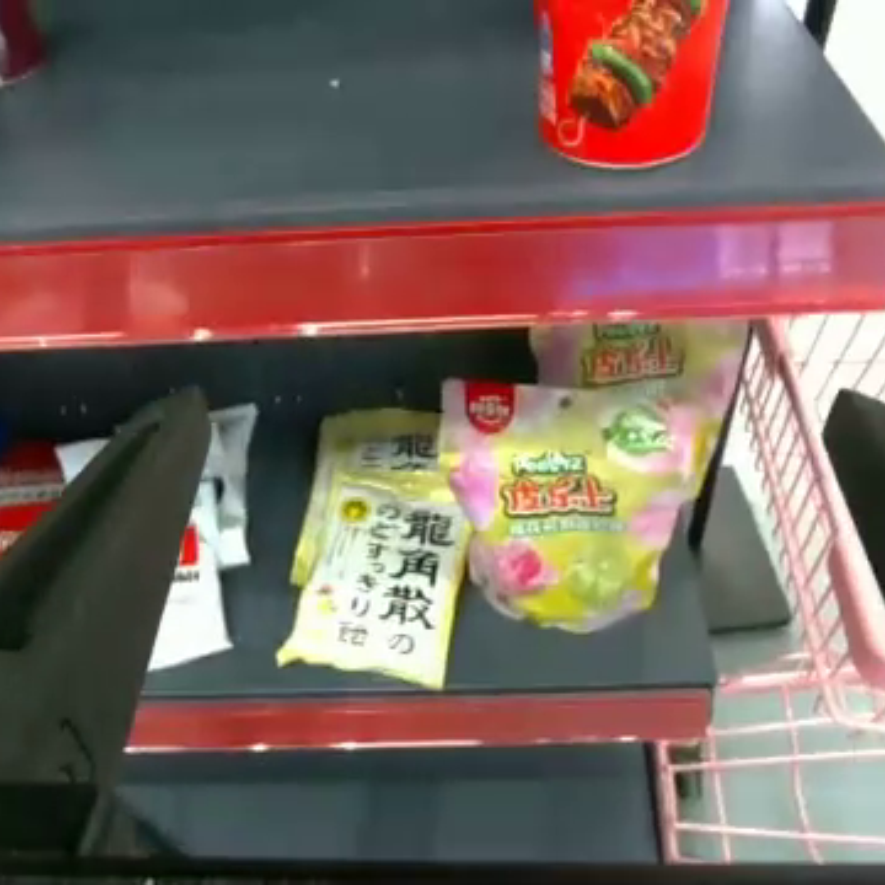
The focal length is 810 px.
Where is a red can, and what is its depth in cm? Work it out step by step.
Location: (628, 47)
Opposite edges: (542, 83), (714, 83)
Size in the image = 714 - 542 = 172 px
Physical size ≈ 6.2 cm
Distance = focal length · physical size / size in the image = 810 · 6.2 / 172 = 29.2 cm
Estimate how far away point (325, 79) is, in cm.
38.5
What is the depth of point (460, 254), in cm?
29.9
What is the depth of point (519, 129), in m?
0.334
